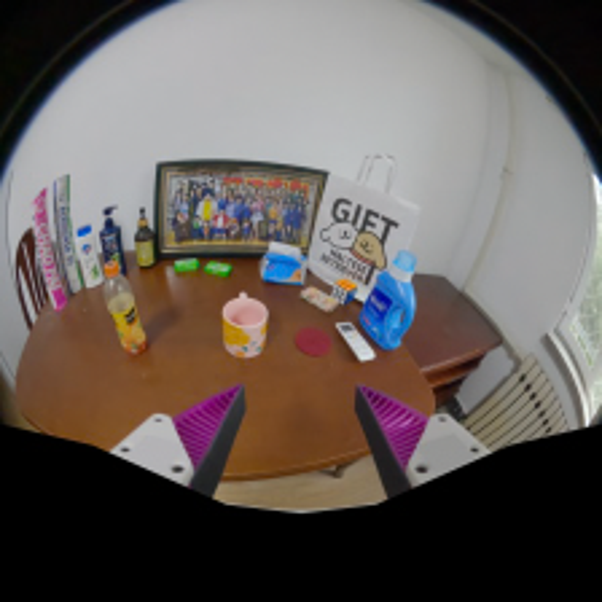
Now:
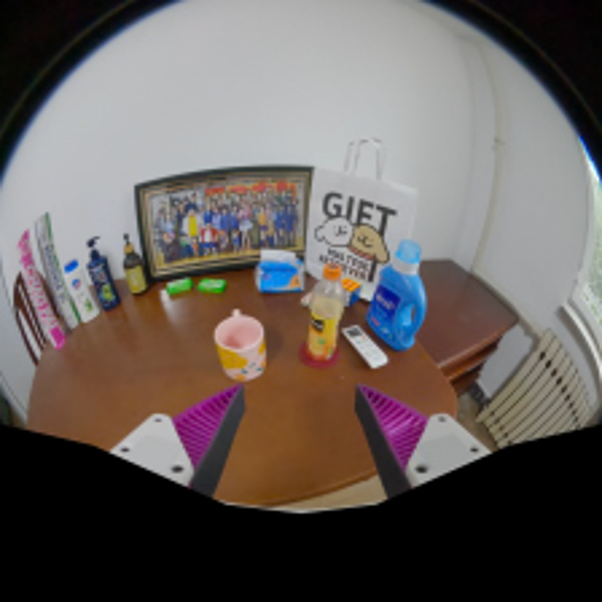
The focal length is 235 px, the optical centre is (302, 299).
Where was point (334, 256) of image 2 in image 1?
[336, 257]
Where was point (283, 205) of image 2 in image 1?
[294, 203]
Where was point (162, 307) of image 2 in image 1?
[167, 283]
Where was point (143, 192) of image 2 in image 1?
[165, 170]
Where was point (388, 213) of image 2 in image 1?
[391, 224]
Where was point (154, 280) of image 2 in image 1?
[162, 257]
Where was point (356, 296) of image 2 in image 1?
[351, 296]
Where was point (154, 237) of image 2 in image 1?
[168, 216]
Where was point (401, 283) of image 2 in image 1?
[395, 288]
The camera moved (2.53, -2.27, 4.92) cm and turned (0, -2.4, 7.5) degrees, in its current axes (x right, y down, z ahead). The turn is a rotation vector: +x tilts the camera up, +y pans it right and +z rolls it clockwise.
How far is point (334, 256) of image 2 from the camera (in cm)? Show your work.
In image 1: (336, 257)
Lens distortion: small
Corrected for the turn = (336, 257) rotated by (0, 2.4, -7.5) degrees = (340, 252)
Parallax in x = 340 - 334 = 6 px, too small to triangulate
Depth by eye ≈ 70.1 cm
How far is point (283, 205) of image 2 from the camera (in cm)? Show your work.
In image 1: (294, 203)
Lens distortion: small
Corrected for the turn = (294, 203) rotated by (0, 2.4, -7.5) degrees = (291, 204)
Parallax in x = 291 - 283 = 8 px, too small to triangulate
Depth by eye ≈ 76.6 cm
